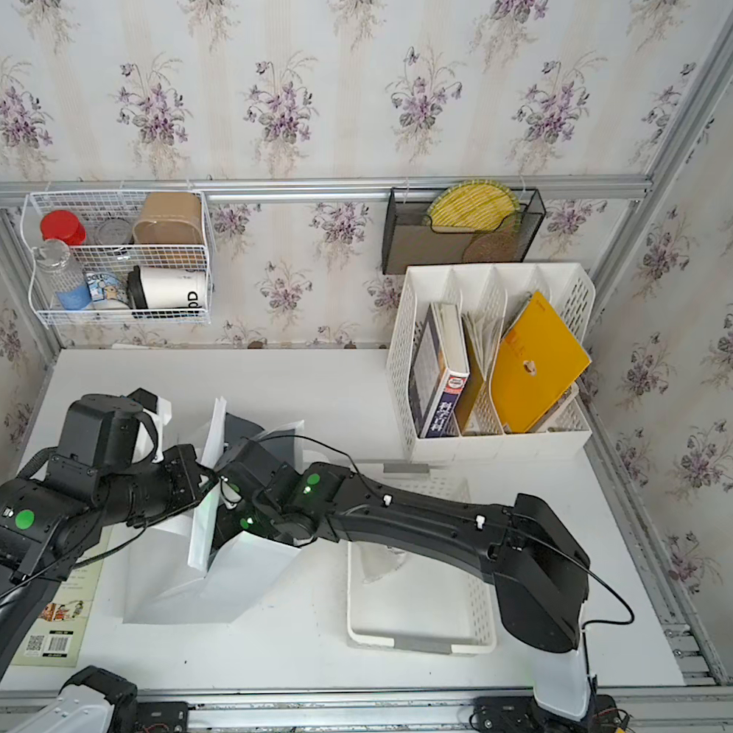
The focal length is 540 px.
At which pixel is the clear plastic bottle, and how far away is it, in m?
(60, 281), 0.924 m
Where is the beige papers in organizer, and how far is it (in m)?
(482, 327), 0.943 m
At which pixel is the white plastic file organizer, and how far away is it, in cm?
(487, 362), 88.6 cm
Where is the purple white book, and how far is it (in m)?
(435, 384), 0.899 m
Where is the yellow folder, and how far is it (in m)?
(541, 359), 0.985 m
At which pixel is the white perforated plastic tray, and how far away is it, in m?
(407, 603), 0.857 m
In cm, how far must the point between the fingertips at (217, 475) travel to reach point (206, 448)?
3.7
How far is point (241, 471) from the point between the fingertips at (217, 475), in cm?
4.8
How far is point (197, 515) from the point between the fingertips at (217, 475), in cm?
6.7
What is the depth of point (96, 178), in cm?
97.5
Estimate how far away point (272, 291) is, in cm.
116.6
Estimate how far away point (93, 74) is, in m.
0.84
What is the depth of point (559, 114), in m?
0.90
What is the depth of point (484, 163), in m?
0.96
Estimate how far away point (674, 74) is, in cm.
84.6
